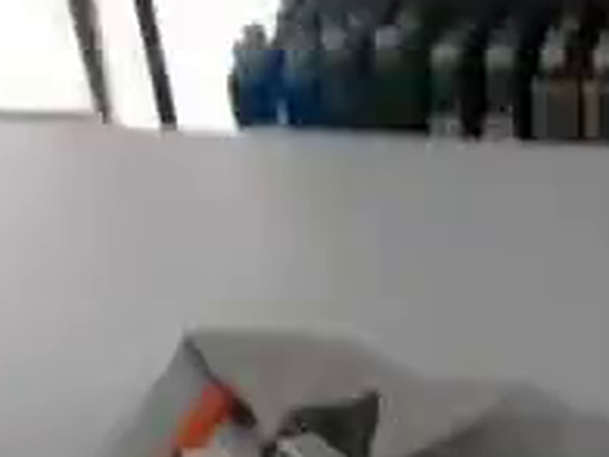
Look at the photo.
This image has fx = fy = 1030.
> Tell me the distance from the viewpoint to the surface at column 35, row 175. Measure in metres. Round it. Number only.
0.51
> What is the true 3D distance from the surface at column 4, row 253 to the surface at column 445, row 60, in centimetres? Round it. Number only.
97
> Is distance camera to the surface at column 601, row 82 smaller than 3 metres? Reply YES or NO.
YES
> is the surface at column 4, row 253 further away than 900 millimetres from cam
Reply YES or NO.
NO
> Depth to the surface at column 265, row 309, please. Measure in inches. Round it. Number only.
15
